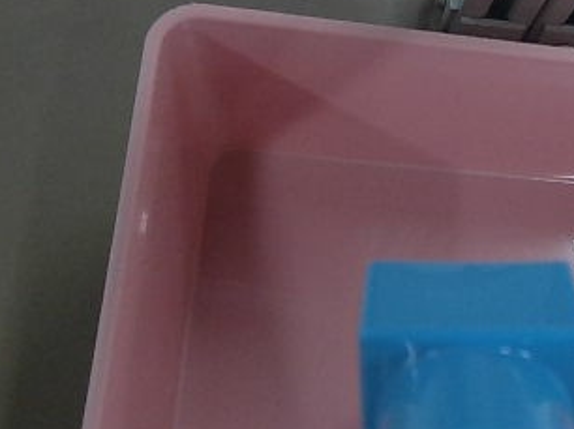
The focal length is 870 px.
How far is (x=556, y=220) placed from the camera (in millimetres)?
332

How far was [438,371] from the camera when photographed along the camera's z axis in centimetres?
14.1

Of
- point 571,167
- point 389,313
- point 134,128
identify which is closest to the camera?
point 389,313

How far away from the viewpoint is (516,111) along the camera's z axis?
277mm

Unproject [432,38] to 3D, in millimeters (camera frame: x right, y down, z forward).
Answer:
(41, -50, 242)

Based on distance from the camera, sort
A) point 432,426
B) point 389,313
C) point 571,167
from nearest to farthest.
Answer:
point 432,426, point 389,313, point 571,167

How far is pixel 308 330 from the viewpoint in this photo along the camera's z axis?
322 millimetres

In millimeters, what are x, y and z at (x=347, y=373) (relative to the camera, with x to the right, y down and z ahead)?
(22, 57, 319)

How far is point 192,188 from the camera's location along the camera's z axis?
0.302 meters

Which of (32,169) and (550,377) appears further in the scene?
(32,169)

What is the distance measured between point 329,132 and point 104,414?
13.3cm

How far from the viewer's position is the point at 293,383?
0.318 meters

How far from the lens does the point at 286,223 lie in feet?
1.086

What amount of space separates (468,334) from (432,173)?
7.75 inches

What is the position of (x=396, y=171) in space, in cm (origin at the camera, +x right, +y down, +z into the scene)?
(4.2, -1.6, 33.6)

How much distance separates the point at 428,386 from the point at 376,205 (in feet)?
0.644

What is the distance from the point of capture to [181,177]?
0.281 m

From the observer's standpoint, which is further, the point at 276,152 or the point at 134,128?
the point at 276,152

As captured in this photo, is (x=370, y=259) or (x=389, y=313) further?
(x=370, y=259)

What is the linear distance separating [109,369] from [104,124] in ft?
0.467

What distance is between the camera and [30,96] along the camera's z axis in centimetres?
34.3

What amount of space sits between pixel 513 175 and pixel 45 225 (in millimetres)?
175
